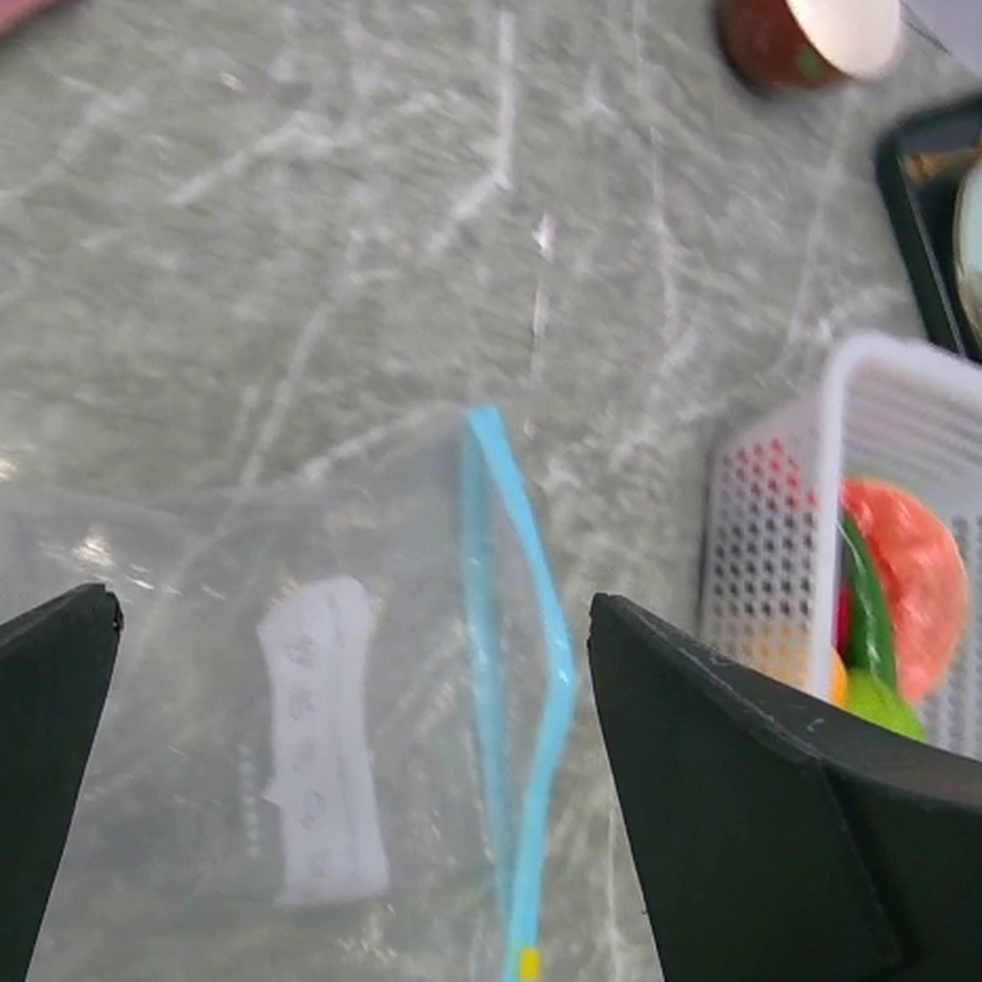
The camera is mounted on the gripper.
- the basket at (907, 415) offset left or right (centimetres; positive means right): +29.1
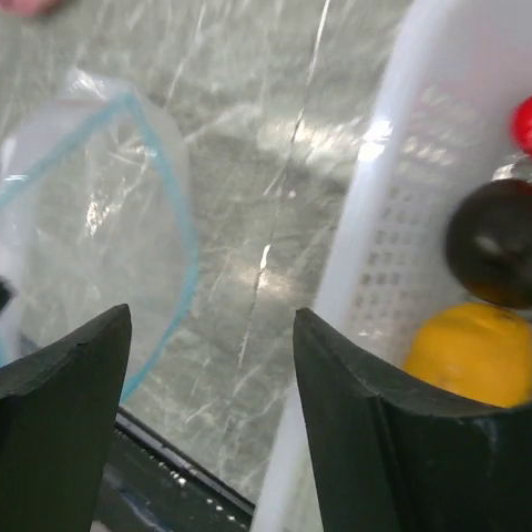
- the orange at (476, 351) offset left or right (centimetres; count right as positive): +12.0
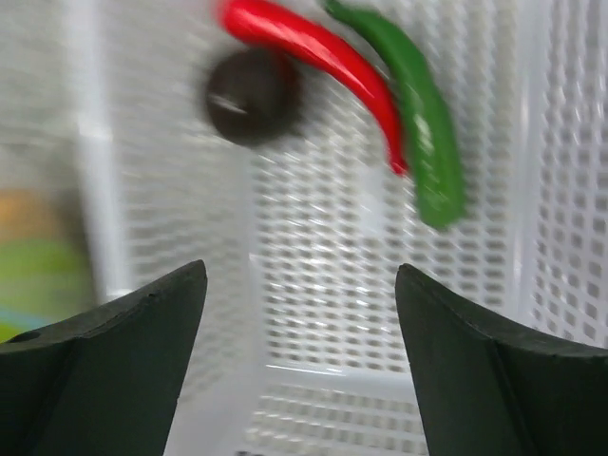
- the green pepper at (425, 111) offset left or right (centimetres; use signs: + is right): +6.9
